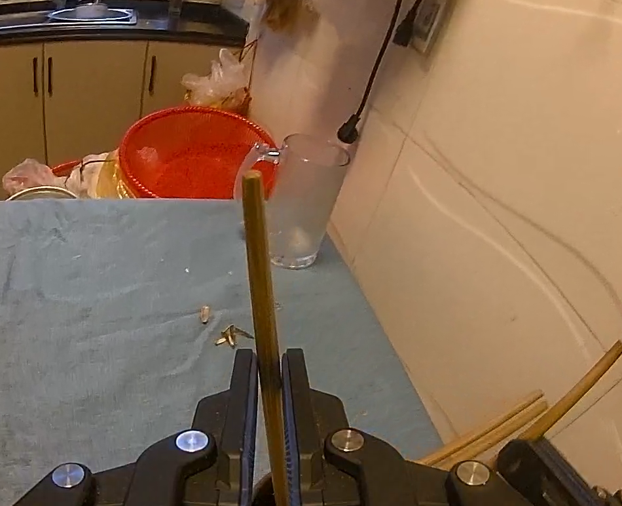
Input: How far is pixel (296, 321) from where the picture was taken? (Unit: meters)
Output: 0.444 metres
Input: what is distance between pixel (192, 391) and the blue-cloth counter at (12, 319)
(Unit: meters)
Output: 0.202 metres
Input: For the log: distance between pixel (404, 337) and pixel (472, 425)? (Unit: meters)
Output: 0.182 metres
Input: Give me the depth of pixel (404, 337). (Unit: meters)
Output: 0.609 metres
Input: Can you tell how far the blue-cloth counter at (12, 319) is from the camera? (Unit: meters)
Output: 0.319 metres
